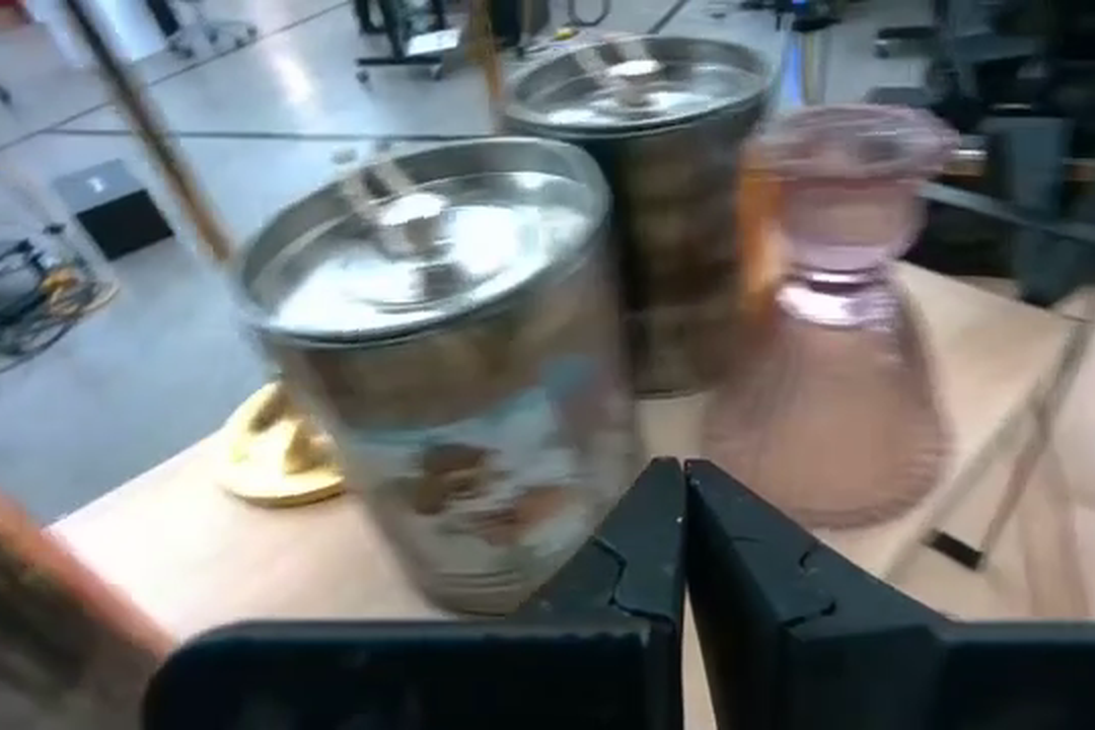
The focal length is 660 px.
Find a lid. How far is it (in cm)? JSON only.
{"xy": [643, 82], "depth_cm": 18.4}
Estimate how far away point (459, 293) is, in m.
0.118
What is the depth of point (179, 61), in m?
4.284
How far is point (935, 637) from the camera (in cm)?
3.5
